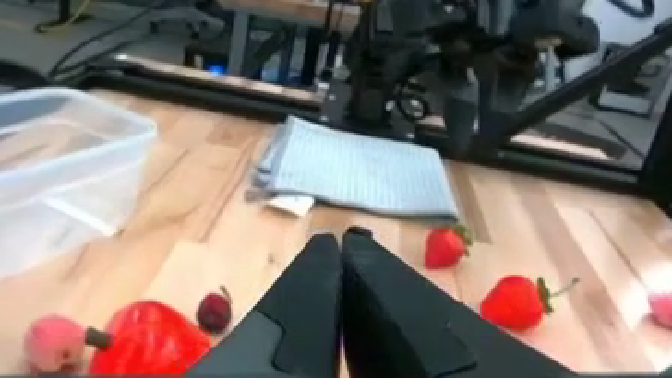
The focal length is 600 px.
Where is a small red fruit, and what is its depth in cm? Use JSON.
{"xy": [215, 312], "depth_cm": 38.0}
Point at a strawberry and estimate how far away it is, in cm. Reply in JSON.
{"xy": [516, 307], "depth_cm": 42.3}
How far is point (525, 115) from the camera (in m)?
0.758
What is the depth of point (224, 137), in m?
0.723
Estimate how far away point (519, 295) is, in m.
0.426
